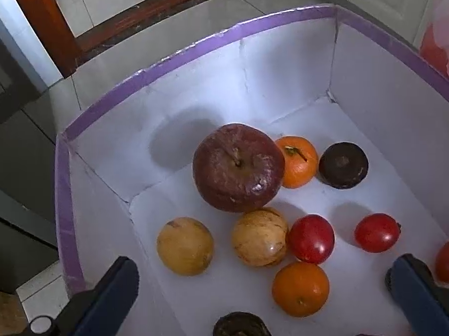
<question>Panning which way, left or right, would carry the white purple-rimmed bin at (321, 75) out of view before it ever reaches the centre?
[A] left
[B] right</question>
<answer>[A] left</answer>
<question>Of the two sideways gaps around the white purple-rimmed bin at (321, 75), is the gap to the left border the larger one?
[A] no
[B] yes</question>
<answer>[B] yes</answer>
